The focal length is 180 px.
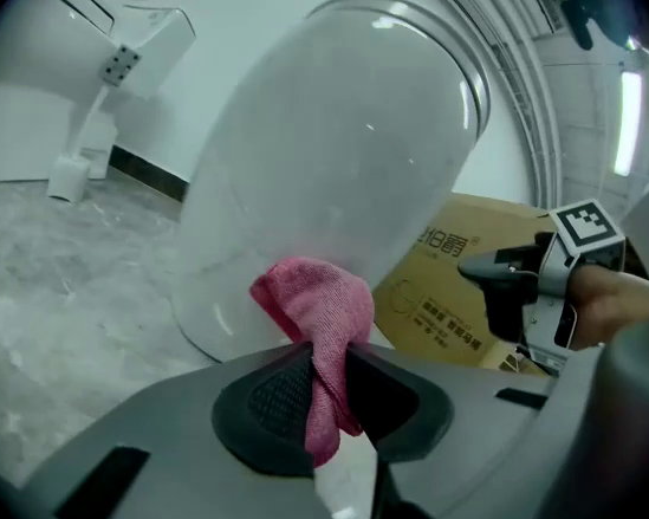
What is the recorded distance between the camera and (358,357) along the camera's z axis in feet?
0.288

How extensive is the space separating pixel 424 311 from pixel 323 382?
0.567 metres

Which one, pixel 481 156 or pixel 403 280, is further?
pixel 481 156

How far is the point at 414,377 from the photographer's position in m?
0.061

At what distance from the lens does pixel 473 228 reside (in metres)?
0.491

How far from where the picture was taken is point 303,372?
8.9 centimetres

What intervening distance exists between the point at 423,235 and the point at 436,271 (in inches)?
6.61

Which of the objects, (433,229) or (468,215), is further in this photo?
(433,229)

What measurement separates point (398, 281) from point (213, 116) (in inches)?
40.96

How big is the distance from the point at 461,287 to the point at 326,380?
56.4 cm

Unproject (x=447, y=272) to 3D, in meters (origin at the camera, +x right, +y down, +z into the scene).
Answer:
(0.409, 0.045, 0.523)

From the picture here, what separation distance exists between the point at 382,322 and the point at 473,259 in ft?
1.799

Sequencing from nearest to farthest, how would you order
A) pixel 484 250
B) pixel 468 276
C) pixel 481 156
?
1. pixel 468 276
2. pixel 484 250
3. pixel 481 156

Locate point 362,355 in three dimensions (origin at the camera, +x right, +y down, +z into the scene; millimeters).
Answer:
(20, 52, 88)

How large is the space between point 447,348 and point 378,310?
12.15 inches

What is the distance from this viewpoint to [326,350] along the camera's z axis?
0.319 feet

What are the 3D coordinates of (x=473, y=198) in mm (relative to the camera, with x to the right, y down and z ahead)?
(550, -226, 522)

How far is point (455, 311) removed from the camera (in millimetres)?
457

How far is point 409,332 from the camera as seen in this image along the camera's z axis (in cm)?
55.5

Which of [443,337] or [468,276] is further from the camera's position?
[443,337]

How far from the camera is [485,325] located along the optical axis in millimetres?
373

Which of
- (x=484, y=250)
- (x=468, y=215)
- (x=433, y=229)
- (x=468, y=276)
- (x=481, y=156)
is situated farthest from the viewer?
(x=481, y=156)

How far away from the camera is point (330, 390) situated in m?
0.093
